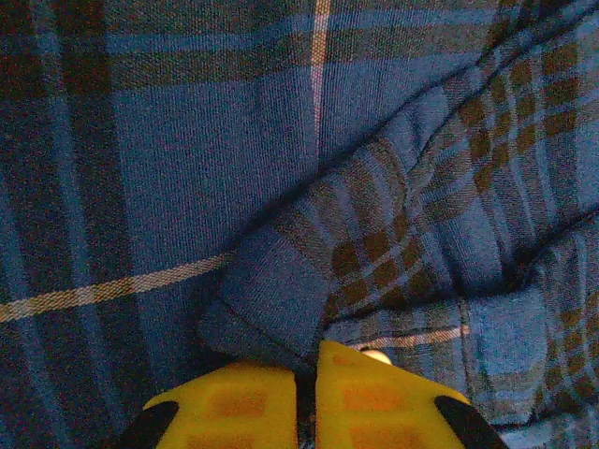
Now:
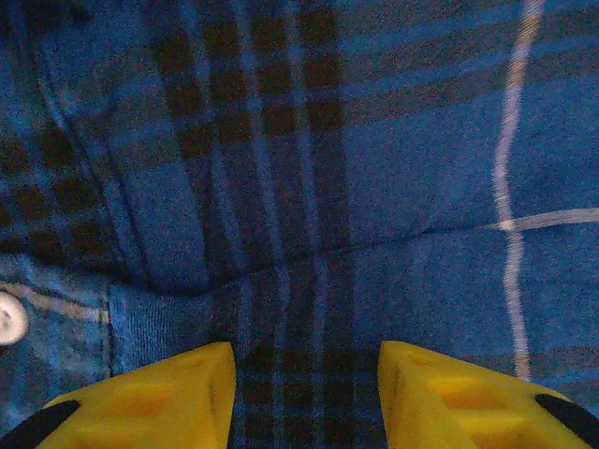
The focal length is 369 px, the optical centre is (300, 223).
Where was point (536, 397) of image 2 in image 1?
on the gripper
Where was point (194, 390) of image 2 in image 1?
on the gripper
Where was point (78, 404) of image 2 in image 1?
on the gripper
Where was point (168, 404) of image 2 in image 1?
on the gripper
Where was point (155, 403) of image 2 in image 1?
on the gripper
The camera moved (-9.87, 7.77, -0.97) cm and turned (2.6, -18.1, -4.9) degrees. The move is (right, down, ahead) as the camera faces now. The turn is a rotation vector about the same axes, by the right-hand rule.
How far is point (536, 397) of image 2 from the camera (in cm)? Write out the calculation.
In image 1: it moves with the camera, so can't triangulate
Estimated depth: about 6.3 cm
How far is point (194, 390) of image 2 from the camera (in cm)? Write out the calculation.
In image 1: it moves with the camera, so can't triangulate
Estimated depth: about 6.7 cm
